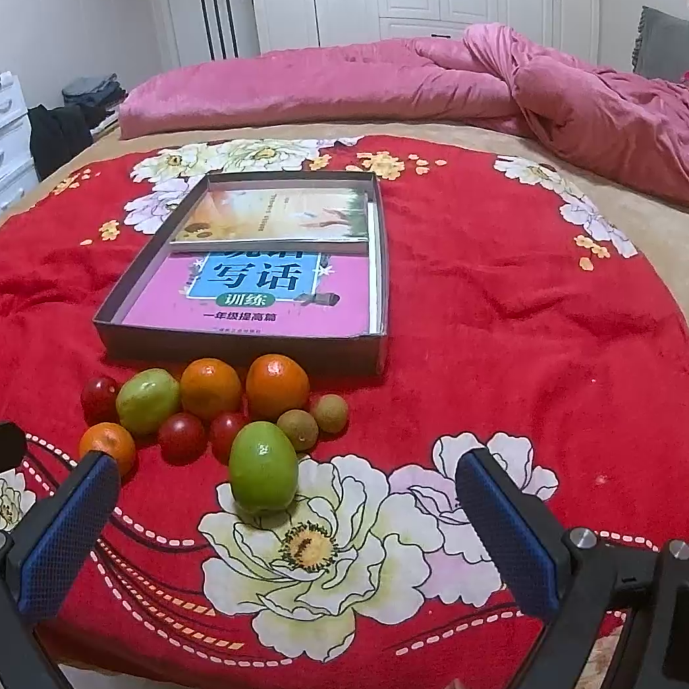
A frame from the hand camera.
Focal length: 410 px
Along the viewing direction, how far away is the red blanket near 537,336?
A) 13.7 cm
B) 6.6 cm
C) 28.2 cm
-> C)
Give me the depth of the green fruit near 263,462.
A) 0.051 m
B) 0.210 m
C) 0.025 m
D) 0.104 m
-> B)
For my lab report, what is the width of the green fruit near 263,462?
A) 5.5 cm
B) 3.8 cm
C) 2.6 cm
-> B)
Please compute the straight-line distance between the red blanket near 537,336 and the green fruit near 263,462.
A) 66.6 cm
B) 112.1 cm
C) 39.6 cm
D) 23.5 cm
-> D)
